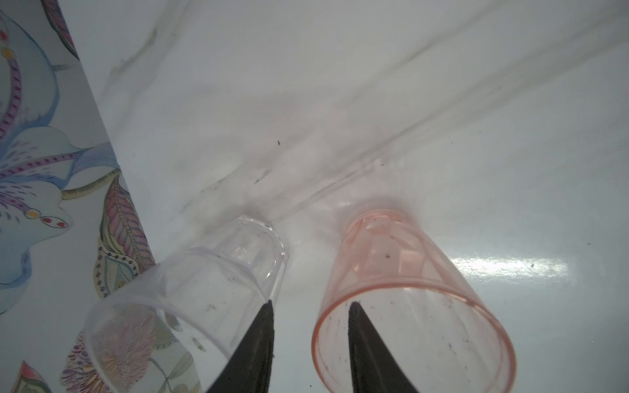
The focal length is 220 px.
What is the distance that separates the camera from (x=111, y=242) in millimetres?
227

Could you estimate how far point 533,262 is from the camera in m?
0.142

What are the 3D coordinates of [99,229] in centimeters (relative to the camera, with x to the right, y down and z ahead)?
(-20.8, 3.5, 21.7)

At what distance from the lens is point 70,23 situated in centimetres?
15.0

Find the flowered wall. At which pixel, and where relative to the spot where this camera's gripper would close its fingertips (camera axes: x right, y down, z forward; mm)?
[51,170], offset (-217, -66, 91)

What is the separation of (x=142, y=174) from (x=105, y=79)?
66mm

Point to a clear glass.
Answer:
(210, 282)

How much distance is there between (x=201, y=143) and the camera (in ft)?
0.523

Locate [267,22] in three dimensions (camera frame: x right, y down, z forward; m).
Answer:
(-0.025, -0.091, 0.128)

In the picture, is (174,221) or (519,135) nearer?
(519,135)

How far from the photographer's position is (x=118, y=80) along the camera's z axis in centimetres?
15.6

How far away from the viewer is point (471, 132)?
0.412ft

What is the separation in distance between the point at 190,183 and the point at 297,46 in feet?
0.396

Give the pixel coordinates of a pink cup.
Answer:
[408,289]

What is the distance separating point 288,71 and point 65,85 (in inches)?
8.37

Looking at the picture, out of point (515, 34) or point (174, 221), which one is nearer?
point (515, 34)

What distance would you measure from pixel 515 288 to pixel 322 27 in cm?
19.9

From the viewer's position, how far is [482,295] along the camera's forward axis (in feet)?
0.509

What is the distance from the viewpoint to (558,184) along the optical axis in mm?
126
